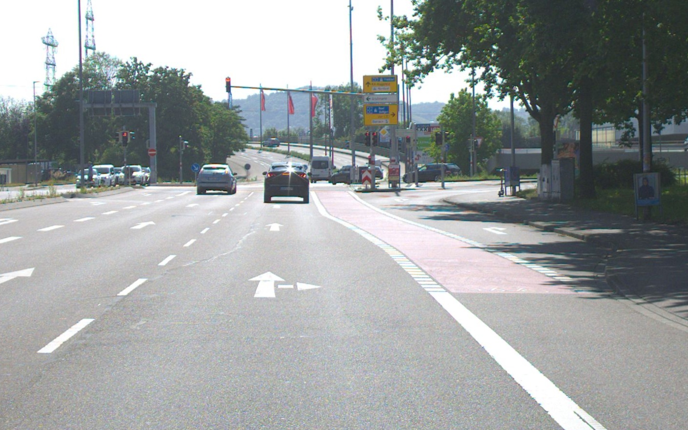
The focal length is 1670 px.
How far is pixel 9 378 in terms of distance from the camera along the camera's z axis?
11827 mm

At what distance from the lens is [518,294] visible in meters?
20.3

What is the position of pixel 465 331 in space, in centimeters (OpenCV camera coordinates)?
(112, 107, 1548)

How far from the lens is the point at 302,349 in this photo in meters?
13.8

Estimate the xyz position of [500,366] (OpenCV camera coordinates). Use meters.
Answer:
(1.18, 1.13, 12.63)

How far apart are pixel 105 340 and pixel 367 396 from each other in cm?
413

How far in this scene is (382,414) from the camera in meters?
10.2

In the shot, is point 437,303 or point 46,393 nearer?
point 46,393

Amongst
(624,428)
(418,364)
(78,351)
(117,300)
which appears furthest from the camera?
(117,300)

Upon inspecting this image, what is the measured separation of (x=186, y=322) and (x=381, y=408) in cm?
578

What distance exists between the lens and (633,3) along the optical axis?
123 feet

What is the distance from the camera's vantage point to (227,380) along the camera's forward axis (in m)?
11.8

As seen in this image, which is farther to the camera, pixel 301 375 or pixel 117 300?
pixel 117 300

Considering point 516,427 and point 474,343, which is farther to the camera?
point 474,343

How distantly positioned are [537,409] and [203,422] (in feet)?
7.04

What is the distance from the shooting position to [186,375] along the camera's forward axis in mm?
12318

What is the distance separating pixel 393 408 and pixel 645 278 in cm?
1219

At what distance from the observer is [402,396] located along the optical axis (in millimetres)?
11087

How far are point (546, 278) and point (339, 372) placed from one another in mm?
11591

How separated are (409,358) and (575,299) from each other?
652cm

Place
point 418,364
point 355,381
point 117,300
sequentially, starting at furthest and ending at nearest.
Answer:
point 117,300 > point 418,364 > point 355,381

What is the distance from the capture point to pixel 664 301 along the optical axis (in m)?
19.1

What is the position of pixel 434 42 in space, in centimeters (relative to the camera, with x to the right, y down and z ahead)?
(368, -700, 6821)
